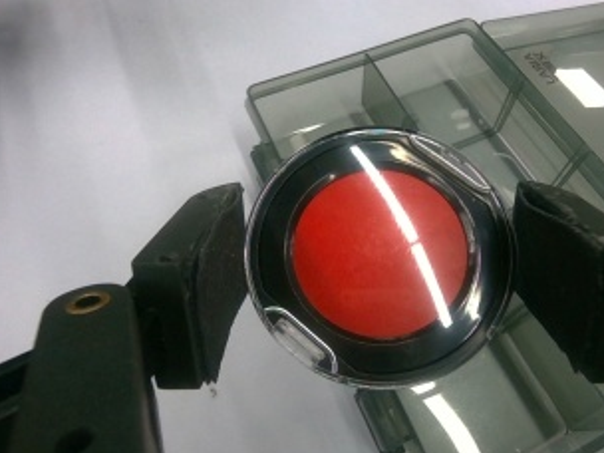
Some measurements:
Operator: How far away does pixel (549,74) sit from the point where this was shot in millimeters?
Robot: ~255 millimetres
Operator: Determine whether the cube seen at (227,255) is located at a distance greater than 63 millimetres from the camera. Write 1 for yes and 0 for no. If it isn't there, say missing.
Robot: missing
Operator: Find the round red-faced case. Give the pixel, then the depth in millimeters. If it isn't there, say missing.
Robot: (378,255), 85 millimetres
Operator: Report the depth value at pixel (308,406). (Unit: millimeters)
Robot: ~180 millimetres
